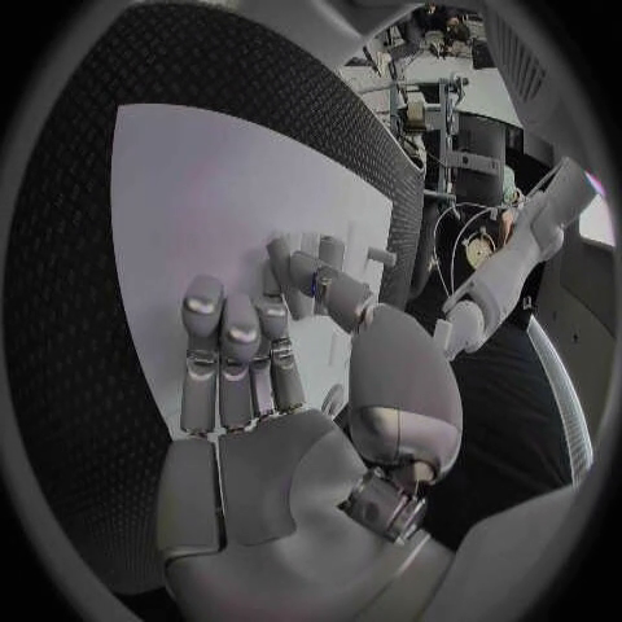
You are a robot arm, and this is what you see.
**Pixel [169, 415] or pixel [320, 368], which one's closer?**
pixel [169, 415]

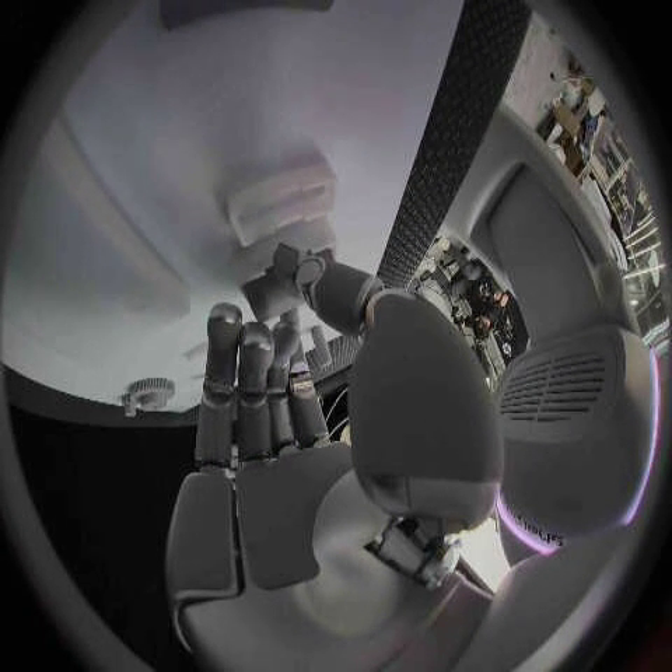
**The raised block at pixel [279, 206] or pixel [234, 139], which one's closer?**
pixel [234, 139]

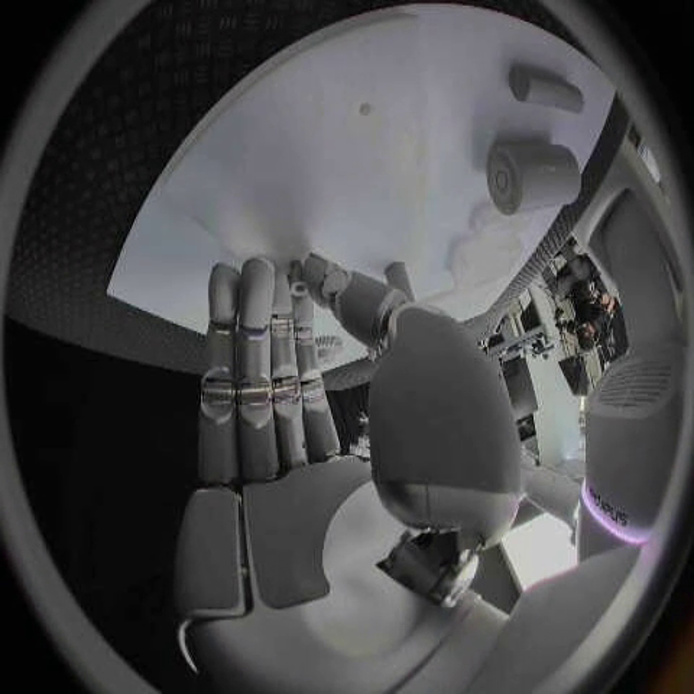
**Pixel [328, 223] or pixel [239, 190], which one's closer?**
pixel [239, 190]

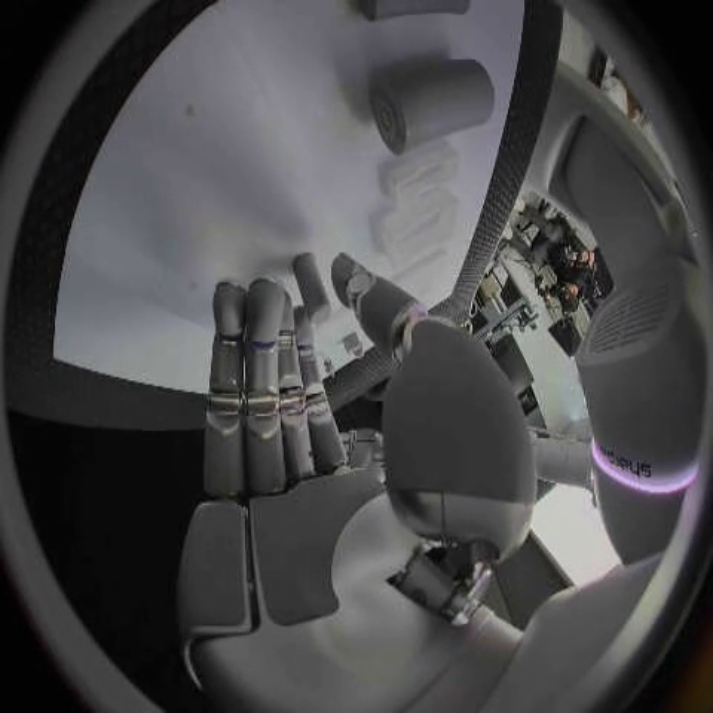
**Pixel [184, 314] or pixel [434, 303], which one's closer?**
pixel [184, 314]

